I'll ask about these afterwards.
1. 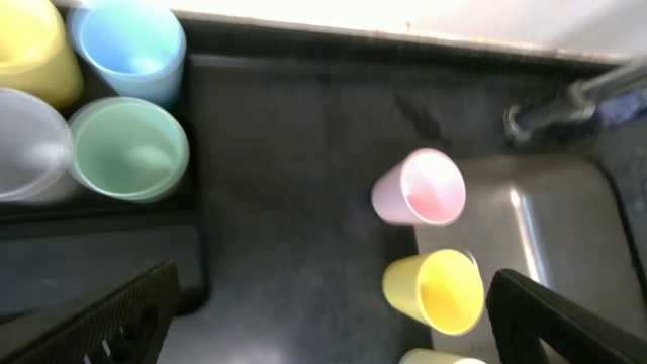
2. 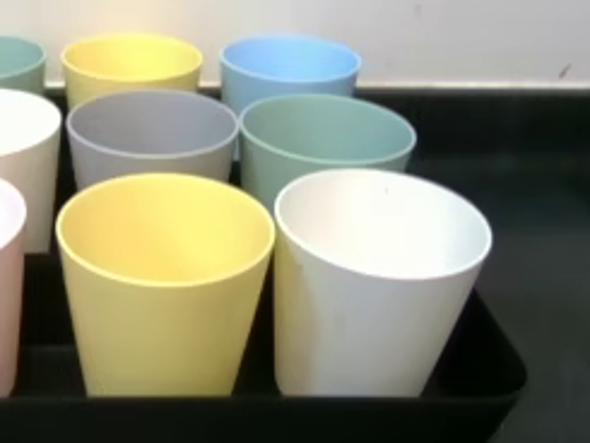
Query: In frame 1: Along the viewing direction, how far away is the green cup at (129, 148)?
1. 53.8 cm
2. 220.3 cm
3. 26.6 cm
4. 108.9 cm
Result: 3
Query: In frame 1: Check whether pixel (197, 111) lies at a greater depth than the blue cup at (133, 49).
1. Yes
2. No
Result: 1
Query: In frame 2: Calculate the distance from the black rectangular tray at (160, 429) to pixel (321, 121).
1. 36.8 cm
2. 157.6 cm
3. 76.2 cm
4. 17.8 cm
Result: 4
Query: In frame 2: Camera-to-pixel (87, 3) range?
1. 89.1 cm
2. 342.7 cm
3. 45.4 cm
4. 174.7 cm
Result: 3
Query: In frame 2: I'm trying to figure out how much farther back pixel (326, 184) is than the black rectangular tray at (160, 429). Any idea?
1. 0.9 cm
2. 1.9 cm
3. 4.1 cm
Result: 3
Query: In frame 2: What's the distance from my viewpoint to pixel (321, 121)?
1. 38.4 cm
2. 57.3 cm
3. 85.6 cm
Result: 1
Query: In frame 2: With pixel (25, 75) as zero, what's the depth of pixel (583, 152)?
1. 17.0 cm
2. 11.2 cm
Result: 1
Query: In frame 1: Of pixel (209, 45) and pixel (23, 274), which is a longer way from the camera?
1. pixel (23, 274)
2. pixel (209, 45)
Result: 2
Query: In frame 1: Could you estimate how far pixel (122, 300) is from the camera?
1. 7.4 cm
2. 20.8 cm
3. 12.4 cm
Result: 1
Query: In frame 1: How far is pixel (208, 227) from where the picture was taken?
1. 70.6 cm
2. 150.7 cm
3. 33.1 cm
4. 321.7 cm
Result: 3
